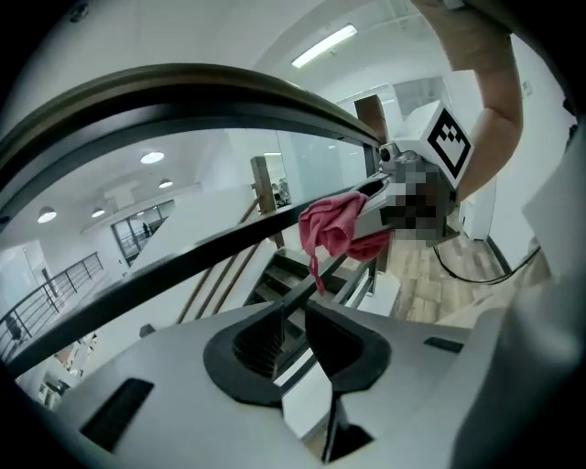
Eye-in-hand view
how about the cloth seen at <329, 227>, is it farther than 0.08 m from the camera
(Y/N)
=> Y
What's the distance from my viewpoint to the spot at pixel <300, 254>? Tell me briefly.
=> Its depth is about 1.69 m.
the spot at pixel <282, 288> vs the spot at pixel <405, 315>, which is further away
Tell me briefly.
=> Probably the spot at pixel <282, 288>.
